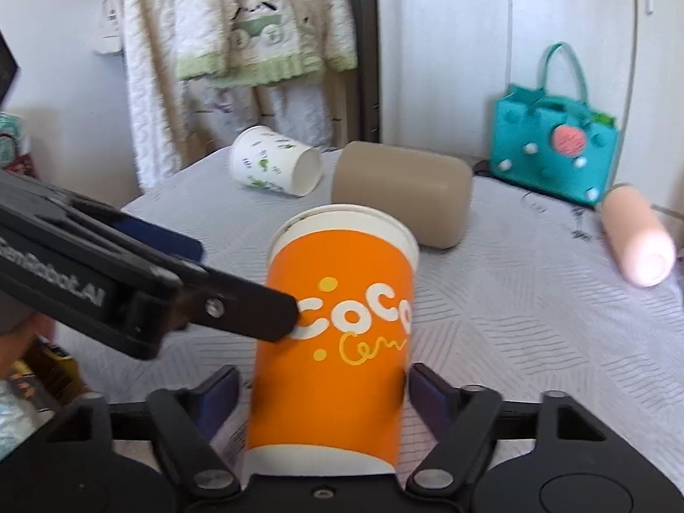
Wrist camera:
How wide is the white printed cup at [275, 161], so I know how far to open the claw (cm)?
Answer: I'd say 6.0 cm.
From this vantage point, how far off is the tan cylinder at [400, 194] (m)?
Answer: Roughly 0.273 m from the viewpoint.
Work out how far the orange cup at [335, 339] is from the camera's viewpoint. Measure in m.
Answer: About 0.129 m from the camera.
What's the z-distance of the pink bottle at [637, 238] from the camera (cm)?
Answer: 23.4 cm, roughly.
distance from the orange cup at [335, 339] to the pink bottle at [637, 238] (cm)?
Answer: 29.5 cm
